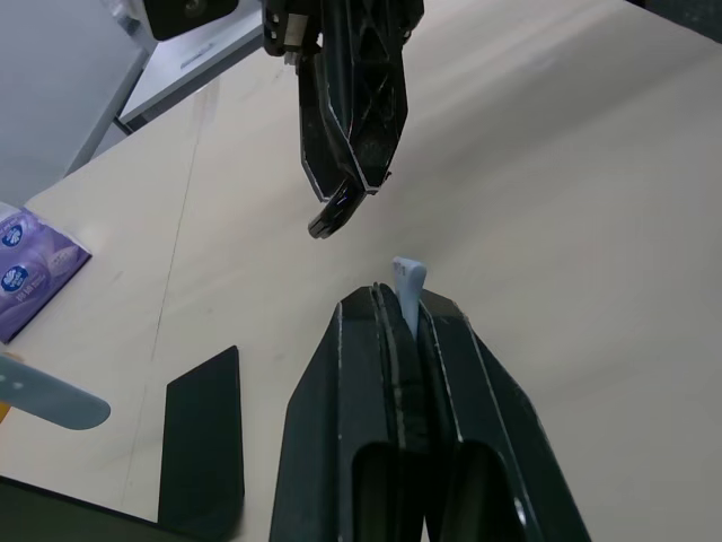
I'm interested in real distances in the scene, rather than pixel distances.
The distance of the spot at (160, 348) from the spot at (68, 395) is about 14.7cm.
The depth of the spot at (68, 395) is 17.4cm.
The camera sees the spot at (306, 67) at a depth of 18.0cm.
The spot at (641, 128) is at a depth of 22.2cm.
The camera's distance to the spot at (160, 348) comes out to 31.8cm.
